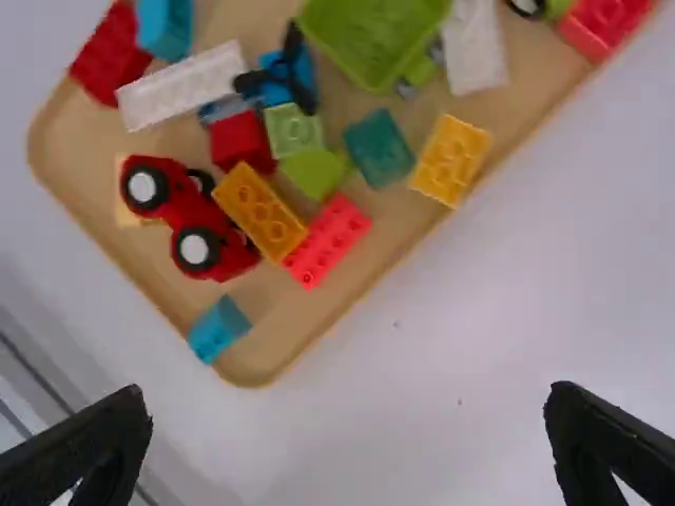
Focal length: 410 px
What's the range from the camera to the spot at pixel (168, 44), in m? 0.270 metres.
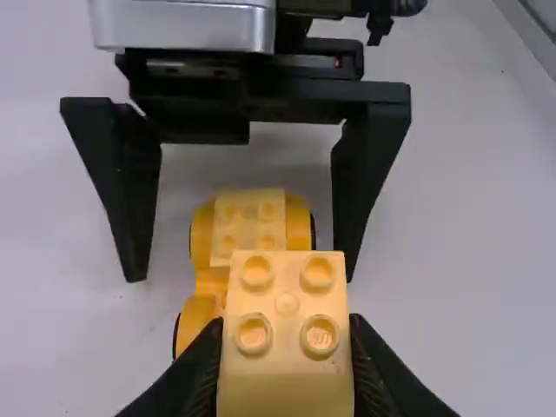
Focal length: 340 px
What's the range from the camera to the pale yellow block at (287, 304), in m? 0.087 metres.
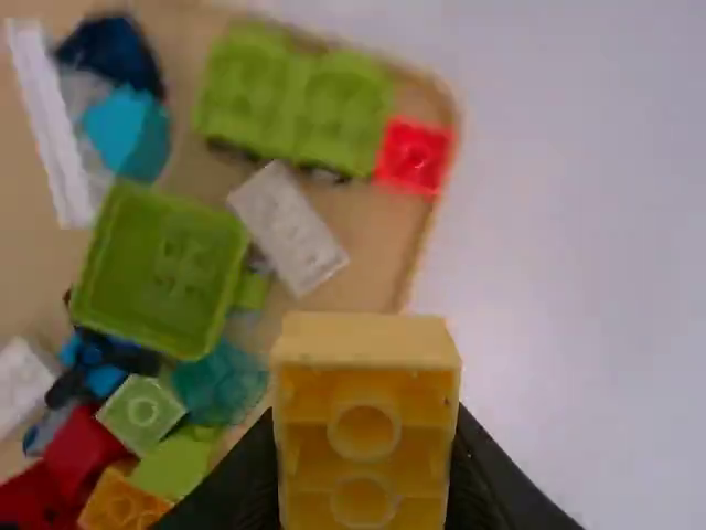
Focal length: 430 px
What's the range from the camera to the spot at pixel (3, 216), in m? 0.235 metres.
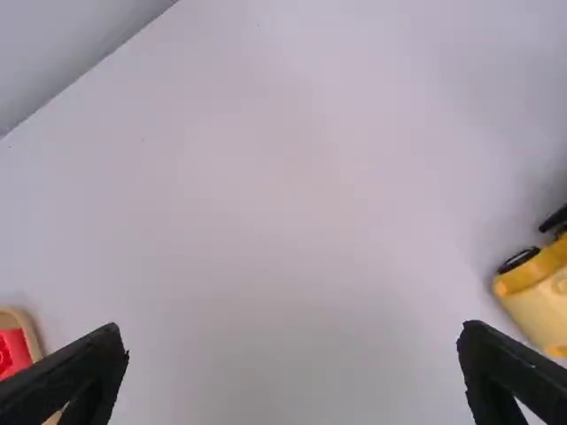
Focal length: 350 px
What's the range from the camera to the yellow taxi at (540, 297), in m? 0.187 metres.
